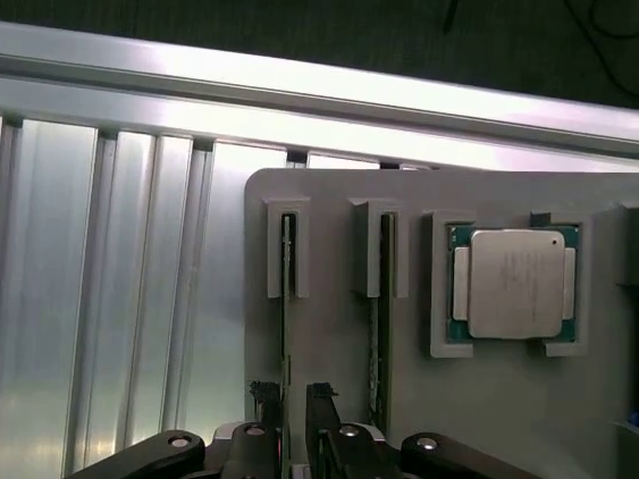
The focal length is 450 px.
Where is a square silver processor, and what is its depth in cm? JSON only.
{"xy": [516, 265], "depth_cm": 17.3}
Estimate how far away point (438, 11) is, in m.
1.02
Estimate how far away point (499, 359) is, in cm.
18.8
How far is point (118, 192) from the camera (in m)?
0.19
